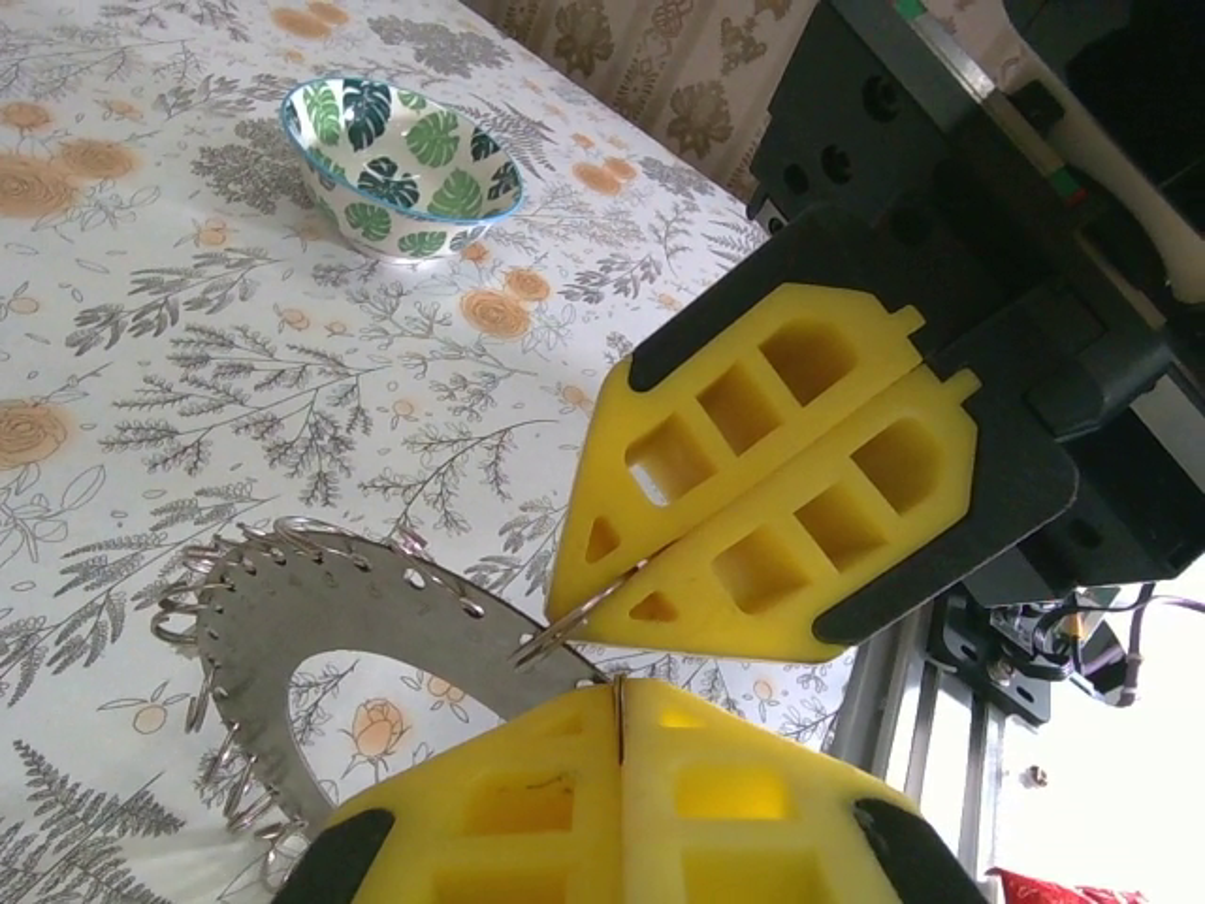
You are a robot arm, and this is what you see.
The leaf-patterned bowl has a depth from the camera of 42.4 centimeters.
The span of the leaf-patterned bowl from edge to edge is 11.9 centimeters.
